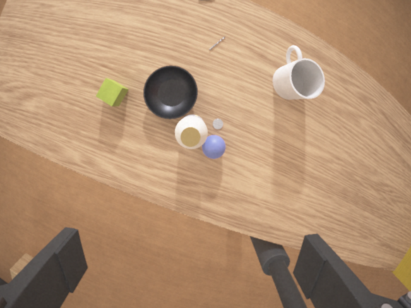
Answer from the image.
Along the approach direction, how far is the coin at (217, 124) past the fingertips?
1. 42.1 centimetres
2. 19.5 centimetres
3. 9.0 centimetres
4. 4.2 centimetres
1
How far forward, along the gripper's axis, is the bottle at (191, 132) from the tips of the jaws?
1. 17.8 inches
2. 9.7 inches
2
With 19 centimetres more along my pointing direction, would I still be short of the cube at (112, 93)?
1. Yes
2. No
1
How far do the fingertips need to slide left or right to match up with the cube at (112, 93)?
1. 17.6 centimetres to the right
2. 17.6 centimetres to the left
2
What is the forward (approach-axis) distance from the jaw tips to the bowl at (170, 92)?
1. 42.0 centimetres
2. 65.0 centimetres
1
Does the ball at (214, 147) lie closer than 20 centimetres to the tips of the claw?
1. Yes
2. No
2
